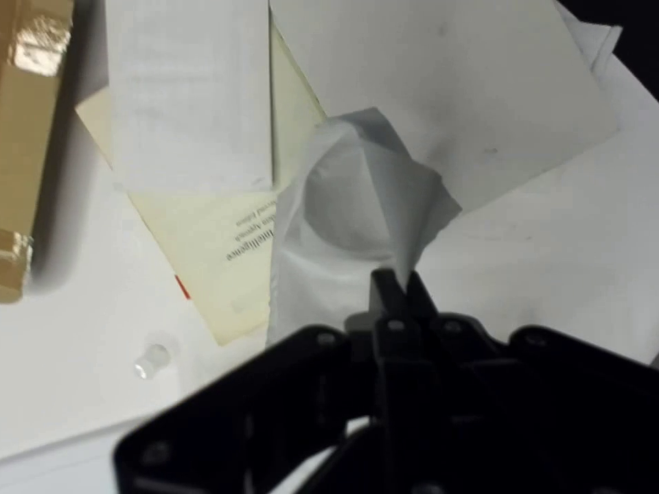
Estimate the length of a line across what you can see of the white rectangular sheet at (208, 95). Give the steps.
Physical span ≈ 13.0 cm
Endpoints: (113, 97), (269, 94)
Span in the image = √((269 - 113)² + (97 - 94)²) = 156 px
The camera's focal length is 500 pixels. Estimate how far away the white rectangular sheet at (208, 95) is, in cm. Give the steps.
Distance from the camera = focal length · physical span / span in the image = 500 · 13.0 / 156 = 41.7 cm
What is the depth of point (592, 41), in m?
0.404
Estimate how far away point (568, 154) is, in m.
0.375
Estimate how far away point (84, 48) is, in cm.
44.4
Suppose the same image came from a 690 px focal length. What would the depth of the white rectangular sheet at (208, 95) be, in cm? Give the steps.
Distance from the camera = focal length · physical span / span in the image = 690 · 13.0 / 156 = 57.5 cm
